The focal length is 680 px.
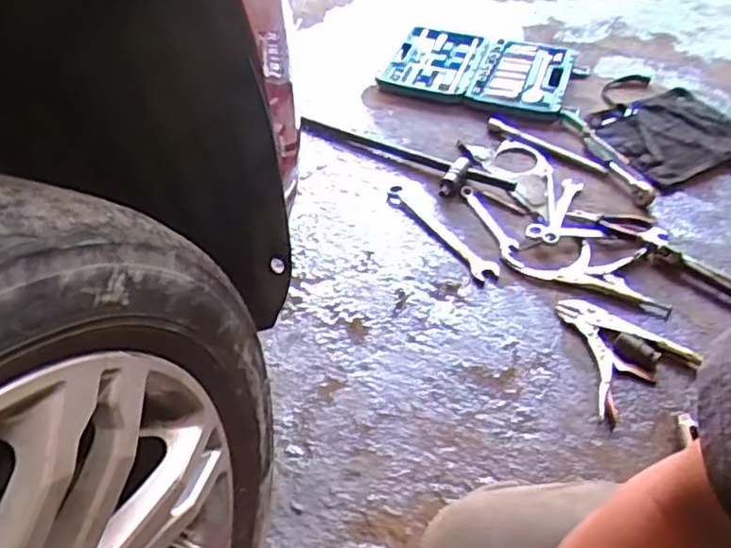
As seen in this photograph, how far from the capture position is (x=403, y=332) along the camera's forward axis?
996 mm

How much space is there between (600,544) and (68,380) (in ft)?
0.95

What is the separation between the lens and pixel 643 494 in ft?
1.21

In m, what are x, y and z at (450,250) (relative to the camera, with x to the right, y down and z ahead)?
(0.138, -0.038, 1.106)

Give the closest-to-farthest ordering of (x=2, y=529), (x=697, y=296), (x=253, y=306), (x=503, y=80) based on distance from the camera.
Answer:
(x=2, y=529) → (x=253, y=306) → (x=697, y=296) → (x=503, y=80)

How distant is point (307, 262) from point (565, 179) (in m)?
0.47

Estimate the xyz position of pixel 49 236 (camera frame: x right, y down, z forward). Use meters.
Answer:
(-0.131, -0.016, 0.283)

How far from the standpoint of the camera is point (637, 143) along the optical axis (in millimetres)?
1235

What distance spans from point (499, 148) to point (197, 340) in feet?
3.12

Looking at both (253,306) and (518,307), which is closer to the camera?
(253,306)

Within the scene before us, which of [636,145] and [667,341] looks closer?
[667,341]

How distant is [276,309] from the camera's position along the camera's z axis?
20.13 inches

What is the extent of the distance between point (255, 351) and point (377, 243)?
2.120 feet

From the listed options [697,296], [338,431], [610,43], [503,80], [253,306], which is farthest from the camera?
[610,43]

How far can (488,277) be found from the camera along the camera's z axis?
1.05 m

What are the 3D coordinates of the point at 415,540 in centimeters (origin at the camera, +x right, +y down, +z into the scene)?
(5.7, 30.4, 77.6)

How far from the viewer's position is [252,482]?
1.790ft

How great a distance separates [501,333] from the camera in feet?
3.24

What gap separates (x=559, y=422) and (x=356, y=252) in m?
0.41

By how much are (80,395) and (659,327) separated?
34.01 inches

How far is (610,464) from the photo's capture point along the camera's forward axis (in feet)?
2.74

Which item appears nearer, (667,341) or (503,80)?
(667,341)

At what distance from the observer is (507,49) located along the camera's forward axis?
4.599 ft
